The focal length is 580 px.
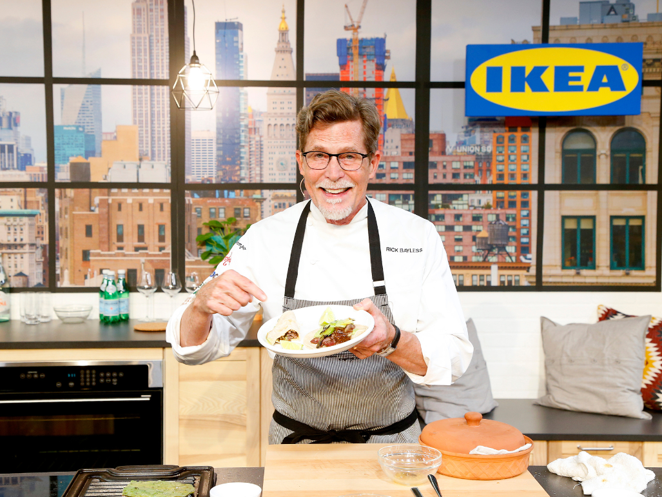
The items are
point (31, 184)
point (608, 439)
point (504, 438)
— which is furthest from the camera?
point (31, 184)

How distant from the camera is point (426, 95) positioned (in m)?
3.35

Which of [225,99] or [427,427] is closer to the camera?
[427,427]

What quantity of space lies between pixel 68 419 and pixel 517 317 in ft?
7.91

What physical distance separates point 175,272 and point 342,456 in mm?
2181

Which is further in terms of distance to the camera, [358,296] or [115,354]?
[115,354]

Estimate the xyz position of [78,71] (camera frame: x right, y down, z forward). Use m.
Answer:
(-1.43, -1.00, 3.30)

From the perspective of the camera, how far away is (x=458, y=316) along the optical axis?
1.71 meters

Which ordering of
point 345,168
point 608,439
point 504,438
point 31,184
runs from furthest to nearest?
point 31,184 > point 608,439 > point 345,168 > point 504,438

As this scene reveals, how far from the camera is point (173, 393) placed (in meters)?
2.77

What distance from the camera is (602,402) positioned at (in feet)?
9.45

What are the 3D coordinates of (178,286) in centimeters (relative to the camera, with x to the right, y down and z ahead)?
(-83, 21, 318)

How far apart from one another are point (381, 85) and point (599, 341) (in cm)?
183

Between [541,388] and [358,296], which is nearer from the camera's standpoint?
[358,296]

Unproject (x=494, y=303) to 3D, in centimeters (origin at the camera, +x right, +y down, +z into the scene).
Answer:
(94, 32, 336)

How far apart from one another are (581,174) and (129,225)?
2607 millimetres

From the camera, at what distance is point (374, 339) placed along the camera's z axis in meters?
1.34

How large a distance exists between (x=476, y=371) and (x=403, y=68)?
174 centimetres

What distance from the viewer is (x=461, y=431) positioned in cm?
131

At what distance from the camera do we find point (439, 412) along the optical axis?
9.11 ft

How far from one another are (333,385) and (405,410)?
238mm

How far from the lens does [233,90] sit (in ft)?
11.0

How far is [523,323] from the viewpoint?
3.36m
